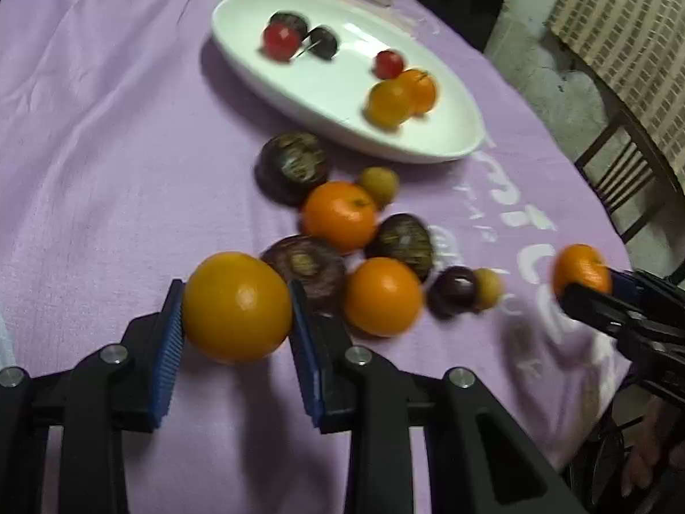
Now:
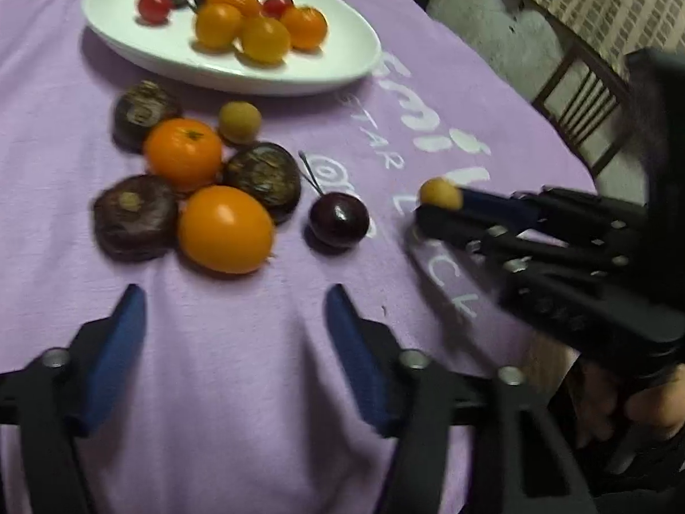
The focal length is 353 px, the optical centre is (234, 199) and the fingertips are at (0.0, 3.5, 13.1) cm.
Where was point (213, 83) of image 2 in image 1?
[345, 139]
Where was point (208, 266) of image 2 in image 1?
[365, 329]
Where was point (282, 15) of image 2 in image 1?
[397, 75]
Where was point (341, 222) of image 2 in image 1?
[461, 293]
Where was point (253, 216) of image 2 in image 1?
[409, 289]
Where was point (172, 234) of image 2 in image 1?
[340, 299]
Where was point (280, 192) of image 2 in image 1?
[423, 265]
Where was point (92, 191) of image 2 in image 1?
[245, 241]
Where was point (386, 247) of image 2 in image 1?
[483, 315]
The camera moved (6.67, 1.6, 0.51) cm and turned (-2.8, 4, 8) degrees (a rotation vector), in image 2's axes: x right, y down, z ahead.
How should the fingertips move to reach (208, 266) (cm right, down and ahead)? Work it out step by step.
Match in image 1: (365, 329)
Lens distortion: too large to triangulate
Estimated depth ≈ 14.2 cm
Right of the camera = (x - centre x) · depth / focal length = (208 - 234) · 14.2 / 353 = -1.0 cm
Down from the camera = (y - centre y) · depth / focal length = (266 - 199) · 14.2 / 353 = 2.7 cm
From the fingertips = (right, down, depth) - fingertips = (-1.0, 2.7, 14.2) - (0.0, 3.5, 13.1) = (-1.0, -0.8, 1.1) cm
Between the fingers? maybe
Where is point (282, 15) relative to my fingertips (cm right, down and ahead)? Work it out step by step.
Match in image 1: (397, 75)
Lens distortion: too large to triangulate
Estimated depth ≈ 26.8 cm
Right of the camera ≈ 4.0 cm
Down from the camera ≈ -15.6 cm
From the fingertips = (right, down, depth) - fingertips = (4.0, -15.6, 26.8) - (0.0, 3.5, 13.1) = (4.0, -19.1, 13.7) cm
Between the fingers? no
